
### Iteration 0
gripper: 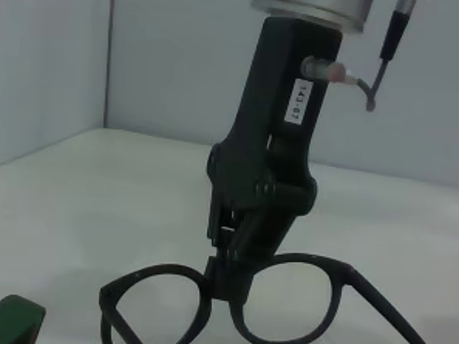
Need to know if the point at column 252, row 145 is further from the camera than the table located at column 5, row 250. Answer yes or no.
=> no
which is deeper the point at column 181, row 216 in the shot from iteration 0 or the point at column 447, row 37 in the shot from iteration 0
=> The point at column 447, row 37 in the shot from iteration 0.
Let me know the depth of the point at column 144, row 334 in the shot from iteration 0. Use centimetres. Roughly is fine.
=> Depth: 52 centimetres.

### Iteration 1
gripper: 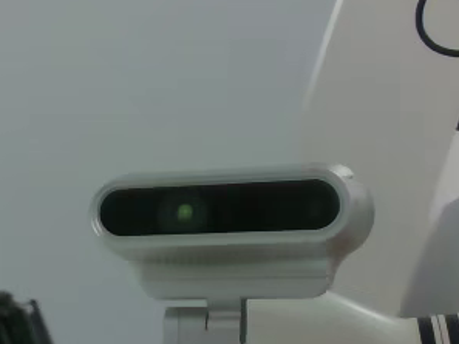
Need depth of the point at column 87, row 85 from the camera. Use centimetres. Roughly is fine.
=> Maybe 73 centimetres.
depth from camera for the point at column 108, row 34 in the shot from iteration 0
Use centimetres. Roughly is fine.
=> About 95 centimetres from the camera.

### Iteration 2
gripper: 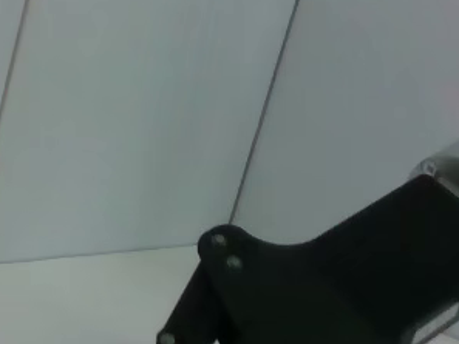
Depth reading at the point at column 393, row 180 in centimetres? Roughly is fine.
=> That's 88 centimetres.
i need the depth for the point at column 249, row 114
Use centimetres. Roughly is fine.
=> Depth: 91 centimetres.
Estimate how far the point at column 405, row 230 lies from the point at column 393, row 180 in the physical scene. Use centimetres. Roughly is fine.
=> Approximately 57 centimetres.
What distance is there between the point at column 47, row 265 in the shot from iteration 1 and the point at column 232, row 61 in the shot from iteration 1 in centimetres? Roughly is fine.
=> About 21 centimetres apart.
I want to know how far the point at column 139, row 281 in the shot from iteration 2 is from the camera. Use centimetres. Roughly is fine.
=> The point at column 139, row 281 in the shot from iteration 2 sits about 72 centimetres away.
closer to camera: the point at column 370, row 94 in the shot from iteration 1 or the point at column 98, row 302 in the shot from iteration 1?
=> The point at column 98, row 302 in the shot from iteration 1 is nearer.
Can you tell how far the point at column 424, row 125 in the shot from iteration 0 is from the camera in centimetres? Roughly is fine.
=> Close to 88 centimetres.
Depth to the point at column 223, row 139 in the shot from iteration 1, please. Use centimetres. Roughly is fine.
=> Somewhere near 73 centimetres.
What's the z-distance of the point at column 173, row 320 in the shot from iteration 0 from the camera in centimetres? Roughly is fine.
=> Close to 54 centimetres.
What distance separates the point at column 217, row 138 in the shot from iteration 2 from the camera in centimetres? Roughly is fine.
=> 87 centimetres, roughly.
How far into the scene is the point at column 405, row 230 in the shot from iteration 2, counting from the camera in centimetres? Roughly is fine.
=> That's 32 centimetres.
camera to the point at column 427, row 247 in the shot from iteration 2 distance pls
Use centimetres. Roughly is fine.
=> Somewhere near 31 centimetres.
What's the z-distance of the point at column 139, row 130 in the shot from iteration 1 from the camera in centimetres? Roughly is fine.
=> It's roughly 73 centimetres from the lens.
